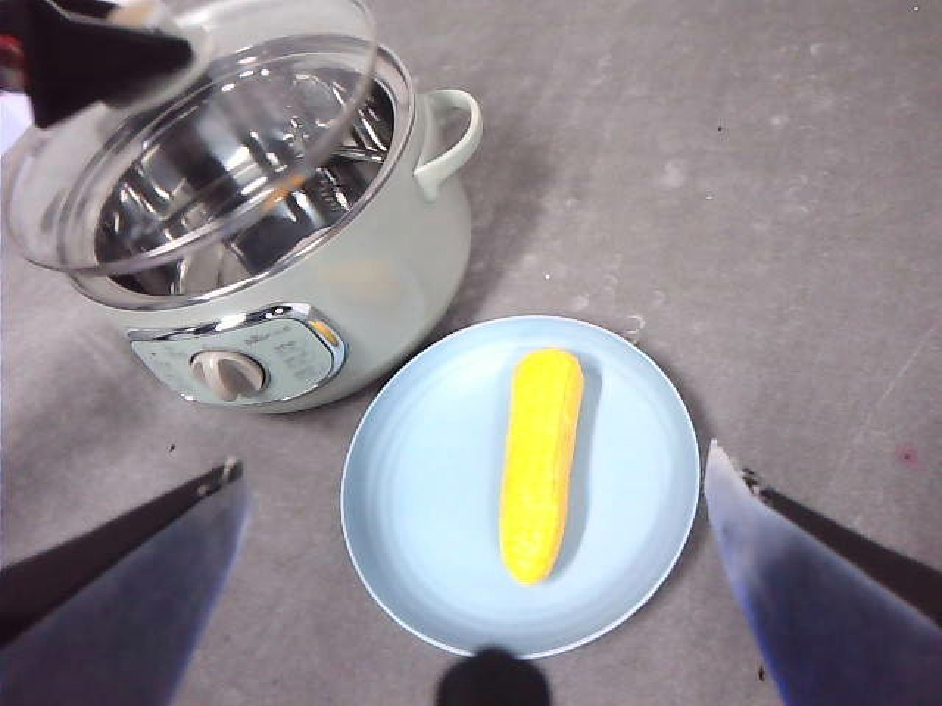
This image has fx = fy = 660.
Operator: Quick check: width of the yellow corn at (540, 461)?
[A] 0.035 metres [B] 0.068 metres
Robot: [A]
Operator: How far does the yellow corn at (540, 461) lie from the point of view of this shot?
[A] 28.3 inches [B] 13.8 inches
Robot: [B]
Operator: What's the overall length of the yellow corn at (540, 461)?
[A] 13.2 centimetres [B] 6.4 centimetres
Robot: [A]
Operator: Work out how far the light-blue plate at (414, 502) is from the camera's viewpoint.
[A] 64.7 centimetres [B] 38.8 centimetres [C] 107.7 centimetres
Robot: [B]
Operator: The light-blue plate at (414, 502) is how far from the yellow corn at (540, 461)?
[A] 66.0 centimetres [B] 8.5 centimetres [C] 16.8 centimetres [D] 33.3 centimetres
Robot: [B]
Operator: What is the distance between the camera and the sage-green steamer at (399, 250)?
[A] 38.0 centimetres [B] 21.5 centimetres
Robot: [A]
